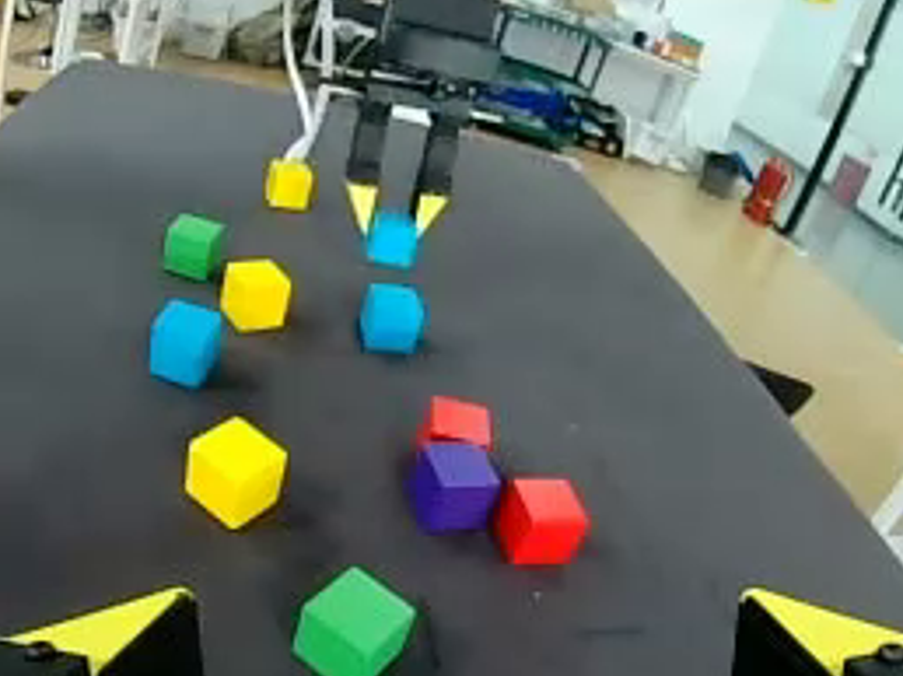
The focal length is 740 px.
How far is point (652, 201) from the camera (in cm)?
409.3
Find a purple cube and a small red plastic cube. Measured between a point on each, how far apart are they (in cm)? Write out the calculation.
Purple cube: at (453, 474), depth: about 33.0 cm
Small red plastic cube: at (537, 509), depth: about 32.8 cm
Offset in the image plane: about 4.1 cm
Depth offset = 33.0 - 32.8 = 0.2 cm
Distance = sqrt(offset in the image plane^2 + depth offset^2) = sqrt(4.1^2 + 0.2^2) = 4.1 cm
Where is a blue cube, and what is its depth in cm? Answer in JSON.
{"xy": [187, 334], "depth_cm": 34.9}
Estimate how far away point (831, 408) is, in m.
2.585
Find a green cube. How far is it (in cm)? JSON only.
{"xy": [351, 632], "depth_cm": 23.7}
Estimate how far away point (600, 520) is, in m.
0.386
